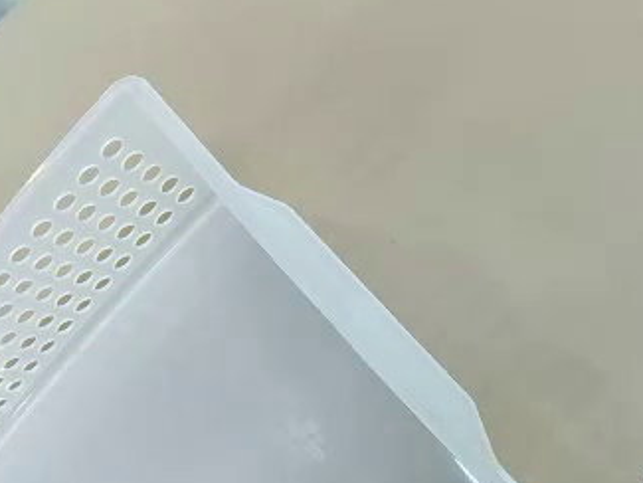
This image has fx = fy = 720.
Question: dist pixel [566, 262] to the white basket seen at [18, 315]? Report lengths in mm. A rough figure will do.
Answer: around 197 mm

Question: How far does the camera sit from pixel [444, 476]? Report lengths in mm. A rough figure will do.
Answer: around 234 mm

Question: Give me the depth of the white basket seen at [18, 315]. Report lengths in mm. A rough figure will do.
Answer: around 248 mm

Question: Tell me the distance between the camera and pixel [461, 135]. Report lengths in mm. A rough figure will do.
Answer: around 254 mm

Question: Compute the depth of pixel [365, 163] in camera coordinates. Report lengths in mm. A rough figure will do.
Answer: around 262 mm

Question: distance pixel [444, 476] and pixel [327, 238]
Report lengths in mm. A rough figure will do.
Answer: around 93 mm

Question: how far away is pixel [461, 135] from pixel [363, 139]
Report lengths in mm. A rough figure will do.
Answer: around 37 mm

